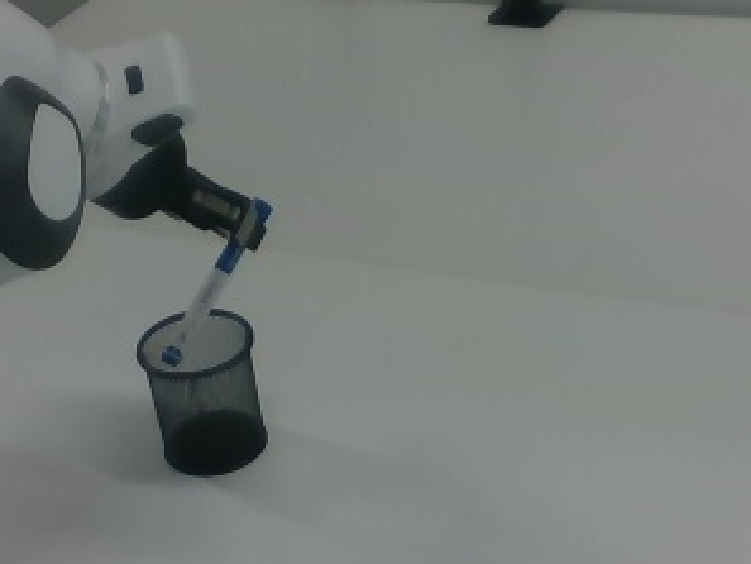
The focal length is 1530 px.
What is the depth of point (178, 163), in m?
1.040
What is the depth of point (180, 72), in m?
0.972
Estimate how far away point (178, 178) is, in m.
1.042
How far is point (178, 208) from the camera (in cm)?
107.8
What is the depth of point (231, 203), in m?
1.060
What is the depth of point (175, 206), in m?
1.077
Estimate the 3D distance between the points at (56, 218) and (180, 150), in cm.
17.7
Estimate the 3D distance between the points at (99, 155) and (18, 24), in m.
0.101
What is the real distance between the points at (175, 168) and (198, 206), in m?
0.034
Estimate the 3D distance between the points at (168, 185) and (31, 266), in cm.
17.2
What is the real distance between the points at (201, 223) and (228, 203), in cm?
4.6
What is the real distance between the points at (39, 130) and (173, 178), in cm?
16.7
